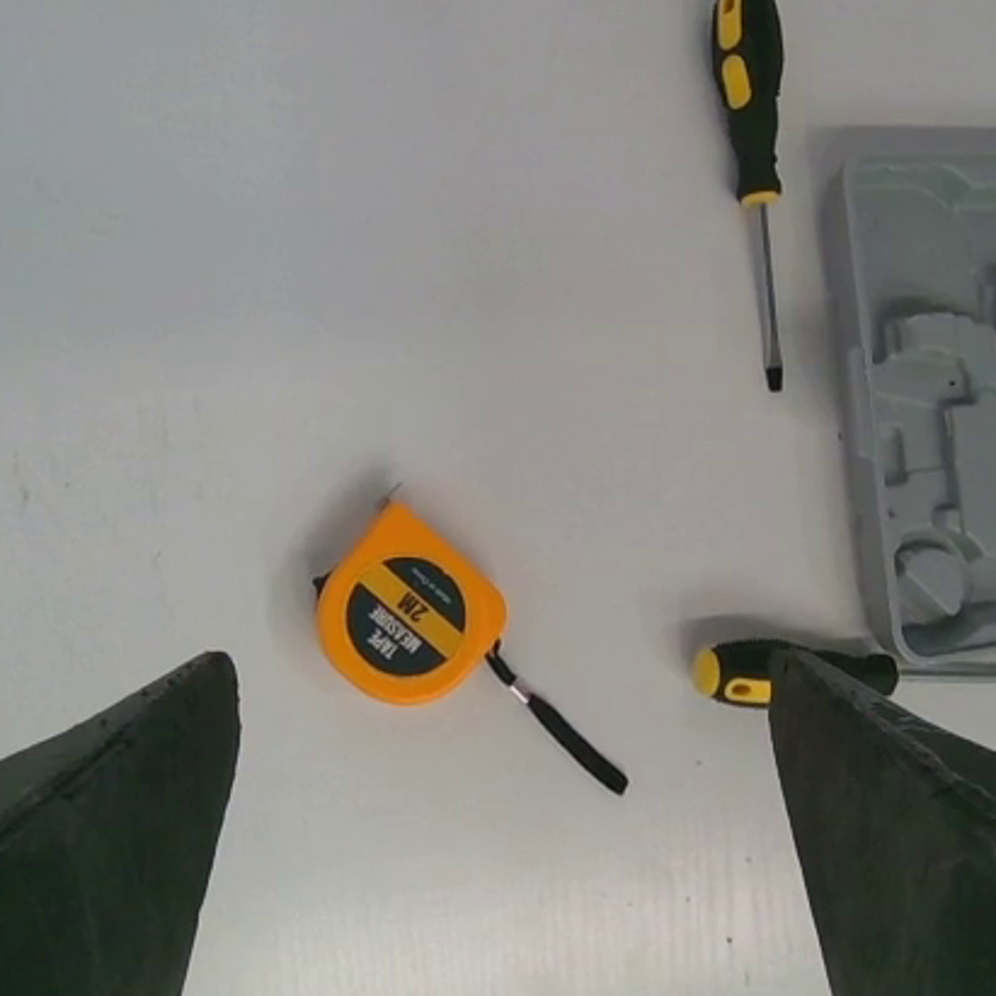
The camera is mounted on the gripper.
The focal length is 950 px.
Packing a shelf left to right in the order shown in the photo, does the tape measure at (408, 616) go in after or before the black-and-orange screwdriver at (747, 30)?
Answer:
before
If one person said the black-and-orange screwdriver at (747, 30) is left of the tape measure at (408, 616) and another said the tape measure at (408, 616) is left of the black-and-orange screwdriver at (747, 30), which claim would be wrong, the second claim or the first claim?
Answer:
the first claim
